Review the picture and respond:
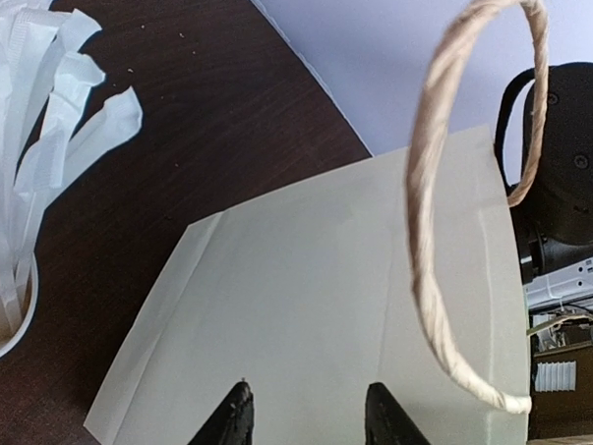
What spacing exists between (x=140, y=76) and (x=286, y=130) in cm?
22.3

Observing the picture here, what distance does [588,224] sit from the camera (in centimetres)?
9.3

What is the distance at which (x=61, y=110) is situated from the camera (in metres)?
0.076

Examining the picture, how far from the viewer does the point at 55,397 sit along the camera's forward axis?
0.631 ft

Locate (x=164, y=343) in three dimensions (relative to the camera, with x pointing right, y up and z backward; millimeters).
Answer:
(-90, -81, -202)

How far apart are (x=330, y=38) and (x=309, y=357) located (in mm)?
601

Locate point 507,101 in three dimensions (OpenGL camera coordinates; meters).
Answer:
(0.106, 0.062, -0.136)

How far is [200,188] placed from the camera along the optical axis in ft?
1.151

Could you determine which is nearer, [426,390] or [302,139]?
[426,390]

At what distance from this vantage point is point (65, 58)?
6.5 centimetres

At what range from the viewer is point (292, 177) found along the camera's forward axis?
1.472 ft

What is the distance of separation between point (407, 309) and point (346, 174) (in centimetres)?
11.5

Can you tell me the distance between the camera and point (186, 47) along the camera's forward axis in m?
0.398

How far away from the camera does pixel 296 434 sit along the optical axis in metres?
0.110

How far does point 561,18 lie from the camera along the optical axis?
0.344 metres

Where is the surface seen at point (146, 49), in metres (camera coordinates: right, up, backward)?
(-0.193, 0.220, -0.354)

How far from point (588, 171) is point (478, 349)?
6.8 centimetres

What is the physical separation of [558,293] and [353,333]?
395mm

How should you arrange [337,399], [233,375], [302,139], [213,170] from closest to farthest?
[337,399] → [233,375] → [213,170] → [302,139]

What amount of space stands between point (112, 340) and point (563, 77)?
0.338 metres

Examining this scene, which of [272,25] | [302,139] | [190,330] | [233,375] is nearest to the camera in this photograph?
[233,375]

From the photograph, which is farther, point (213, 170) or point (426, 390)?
point (213, 170)

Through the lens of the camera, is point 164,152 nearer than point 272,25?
Yes
